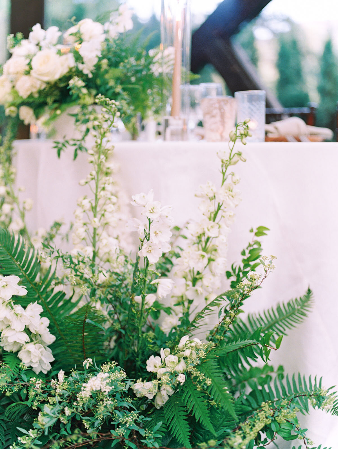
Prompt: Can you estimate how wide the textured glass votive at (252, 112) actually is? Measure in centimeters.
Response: approx. 5.6cm

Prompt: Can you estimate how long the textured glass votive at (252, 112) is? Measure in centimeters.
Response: approx. 10.3cm

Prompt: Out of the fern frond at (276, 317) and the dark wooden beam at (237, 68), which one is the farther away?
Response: the dark wooden beam

